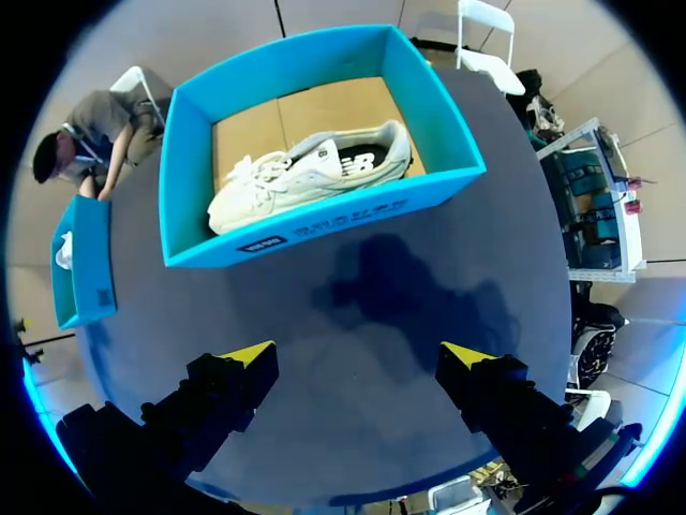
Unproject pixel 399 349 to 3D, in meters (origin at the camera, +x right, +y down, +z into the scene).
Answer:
(0.065, 0.134, 0.334)

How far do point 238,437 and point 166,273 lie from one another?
363 millimetres

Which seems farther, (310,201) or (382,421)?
(382,421)

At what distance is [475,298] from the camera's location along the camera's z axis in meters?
0.34

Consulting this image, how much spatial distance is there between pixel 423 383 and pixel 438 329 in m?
0.10

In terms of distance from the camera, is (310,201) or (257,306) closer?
(310,201)

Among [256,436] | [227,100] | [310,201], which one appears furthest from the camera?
[256,436]

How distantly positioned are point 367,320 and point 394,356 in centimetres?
7.7

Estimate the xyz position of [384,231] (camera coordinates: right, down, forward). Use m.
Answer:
(0.039, -0.049, 0.336)

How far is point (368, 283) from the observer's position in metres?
0.33

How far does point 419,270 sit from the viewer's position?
1.106ft

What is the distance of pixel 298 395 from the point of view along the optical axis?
325mm

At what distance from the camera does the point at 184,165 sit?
0.23 m

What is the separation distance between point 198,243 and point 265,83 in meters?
0.29

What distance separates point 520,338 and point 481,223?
0.24 meters

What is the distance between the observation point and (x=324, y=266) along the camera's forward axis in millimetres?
331

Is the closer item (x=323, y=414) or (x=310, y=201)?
(x=310, y=201)

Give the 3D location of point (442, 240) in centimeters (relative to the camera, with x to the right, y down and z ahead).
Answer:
(13.3, -3.6, 34.0)

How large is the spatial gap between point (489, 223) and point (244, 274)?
41.9 cm

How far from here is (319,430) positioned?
324mm

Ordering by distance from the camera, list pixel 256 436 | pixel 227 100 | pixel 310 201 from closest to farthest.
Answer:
1. pixel 310 201
2. pixel 227 100
3. pixel 256 436

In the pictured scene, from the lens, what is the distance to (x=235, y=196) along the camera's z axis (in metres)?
0.25

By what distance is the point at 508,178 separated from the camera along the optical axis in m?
0.35
